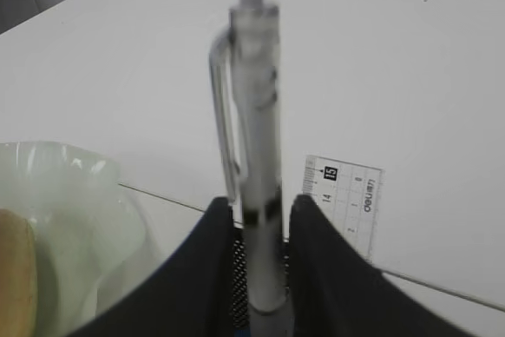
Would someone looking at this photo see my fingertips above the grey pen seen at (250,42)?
no
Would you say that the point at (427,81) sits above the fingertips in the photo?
yes
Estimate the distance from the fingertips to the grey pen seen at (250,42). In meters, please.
0.052
